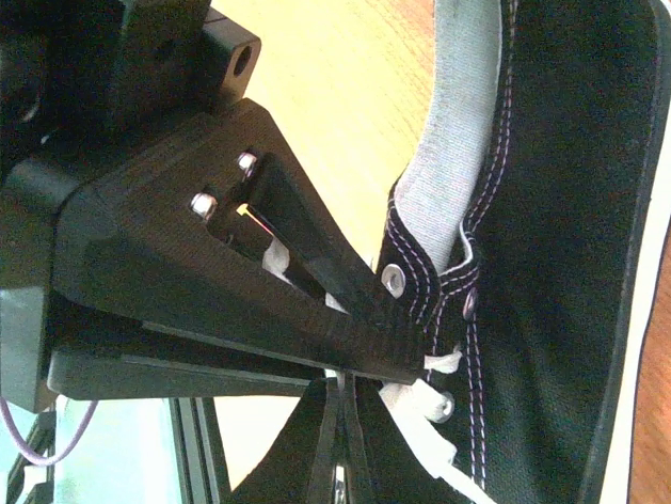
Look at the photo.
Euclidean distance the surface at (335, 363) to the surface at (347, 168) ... 15.3 centimetres
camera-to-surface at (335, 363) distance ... 9.1 centimetres
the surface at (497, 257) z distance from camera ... 12.4 centimetres
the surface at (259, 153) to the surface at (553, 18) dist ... 8.3 centimetres
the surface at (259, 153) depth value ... 10.1 centimetres
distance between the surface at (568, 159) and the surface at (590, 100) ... 1.6 centimetres
